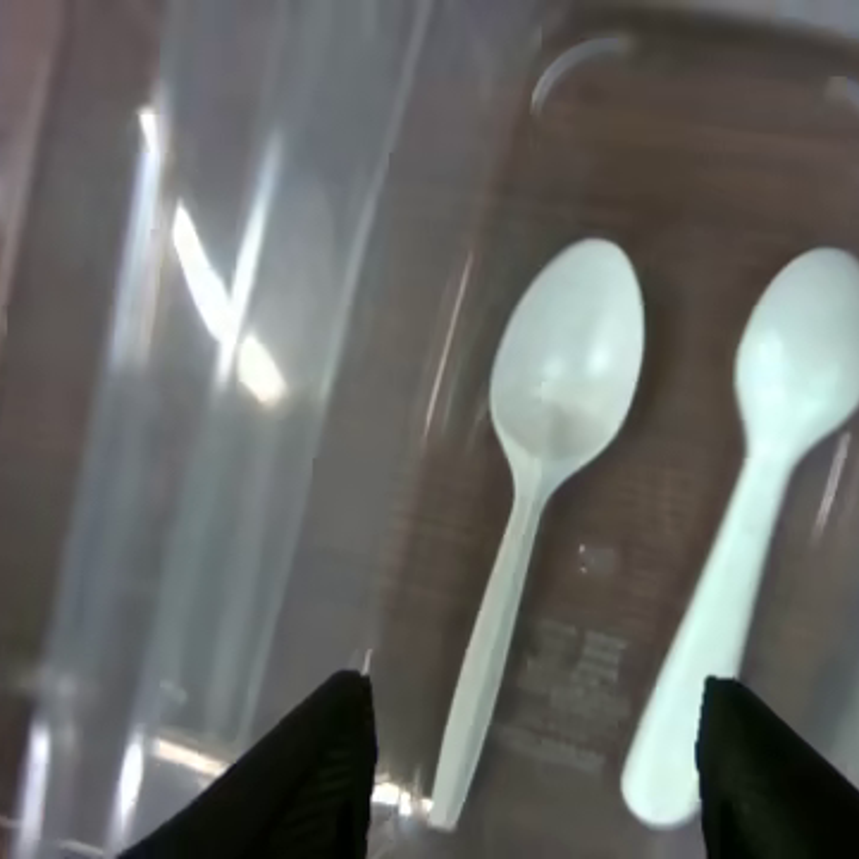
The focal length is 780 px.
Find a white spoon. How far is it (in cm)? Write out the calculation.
Pixel: (810, 349)
Edges: (637, 815), (847, 254)
Span in pixels = √((847 − 637)² + (815 − 254)²) = 599 px
Real span ≈ 15.8 cm
Depth = focal length × real span / span in pixels = 780 × 15.8 / 599 = 20.6 cm
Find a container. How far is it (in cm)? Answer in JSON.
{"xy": [390, 144], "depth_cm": 22.2}
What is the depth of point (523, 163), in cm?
21.6
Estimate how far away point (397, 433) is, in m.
0.224
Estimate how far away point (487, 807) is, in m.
0.222
